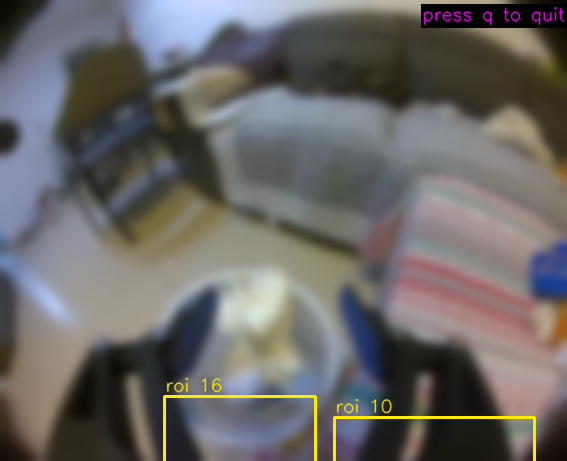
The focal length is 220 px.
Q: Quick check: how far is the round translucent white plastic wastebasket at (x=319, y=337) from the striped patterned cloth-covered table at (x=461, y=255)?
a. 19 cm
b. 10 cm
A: a
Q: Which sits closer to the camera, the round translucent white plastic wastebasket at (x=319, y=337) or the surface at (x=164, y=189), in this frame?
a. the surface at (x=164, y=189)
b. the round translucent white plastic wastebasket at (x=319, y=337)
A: b
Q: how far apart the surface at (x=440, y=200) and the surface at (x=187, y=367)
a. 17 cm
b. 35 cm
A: b
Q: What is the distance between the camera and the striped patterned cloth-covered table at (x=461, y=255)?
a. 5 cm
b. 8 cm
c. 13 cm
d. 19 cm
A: d
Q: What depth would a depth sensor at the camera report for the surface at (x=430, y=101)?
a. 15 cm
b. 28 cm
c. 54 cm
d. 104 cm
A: c
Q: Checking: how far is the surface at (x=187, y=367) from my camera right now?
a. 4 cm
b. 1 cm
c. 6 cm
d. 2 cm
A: c
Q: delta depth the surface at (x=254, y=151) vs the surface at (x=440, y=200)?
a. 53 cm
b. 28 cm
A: b
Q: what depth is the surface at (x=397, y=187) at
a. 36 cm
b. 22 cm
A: a
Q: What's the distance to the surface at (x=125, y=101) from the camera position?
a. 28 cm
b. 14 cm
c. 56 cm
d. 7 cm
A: c
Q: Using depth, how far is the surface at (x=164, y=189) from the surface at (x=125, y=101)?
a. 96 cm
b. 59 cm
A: b
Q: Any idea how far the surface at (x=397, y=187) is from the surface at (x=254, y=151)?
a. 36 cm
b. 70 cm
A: a
